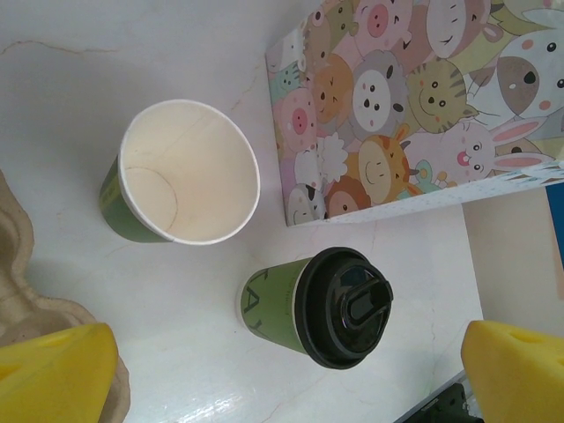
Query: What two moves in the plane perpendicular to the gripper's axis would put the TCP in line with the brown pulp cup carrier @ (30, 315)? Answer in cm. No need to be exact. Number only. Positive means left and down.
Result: 15, 7
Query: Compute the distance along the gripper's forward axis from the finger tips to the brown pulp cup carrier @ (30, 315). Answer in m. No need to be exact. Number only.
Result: 0.08
